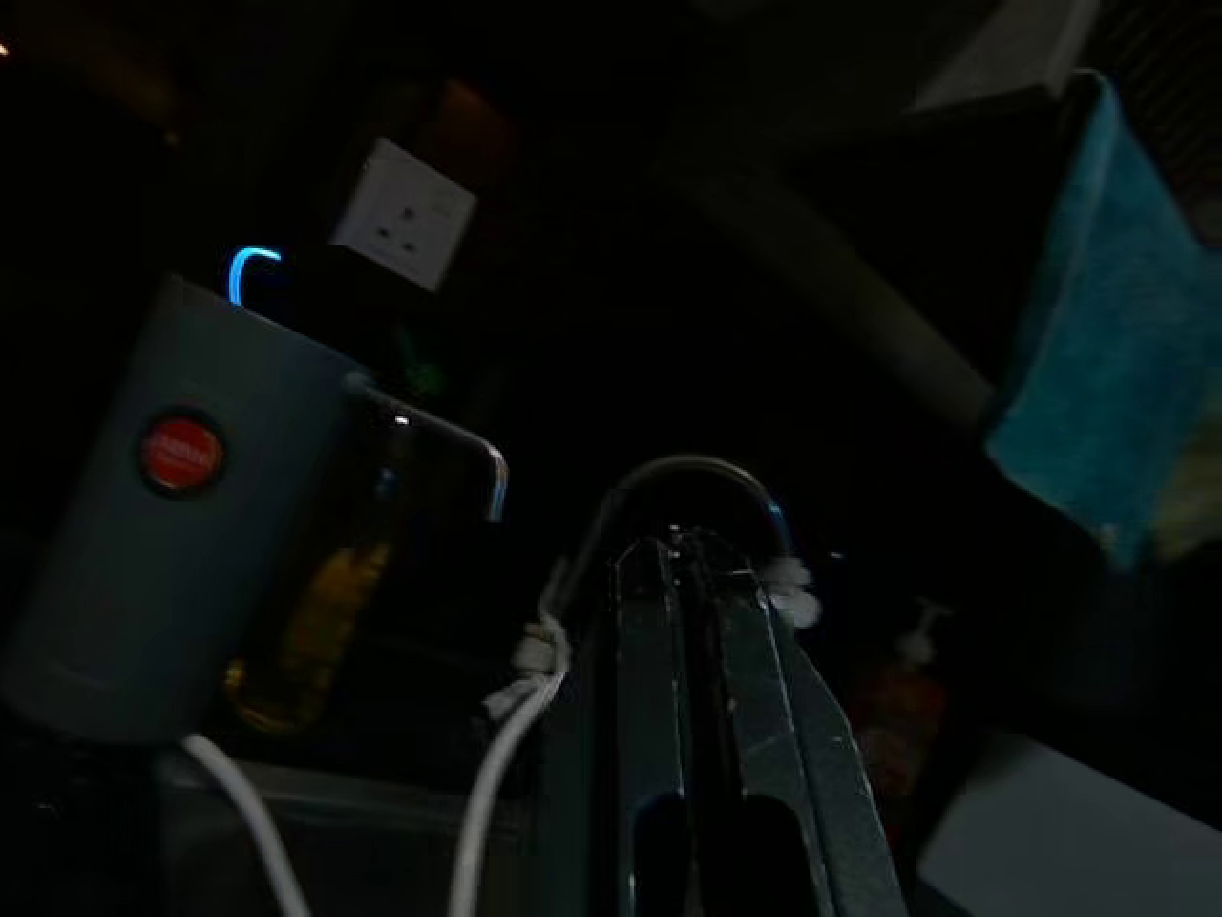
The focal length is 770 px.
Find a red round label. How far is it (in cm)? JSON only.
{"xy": [180, 449], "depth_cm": 40.7}
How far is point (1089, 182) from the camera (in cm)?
38.6
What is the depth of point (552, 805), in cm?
6.8
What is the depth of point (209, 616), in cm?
42.3
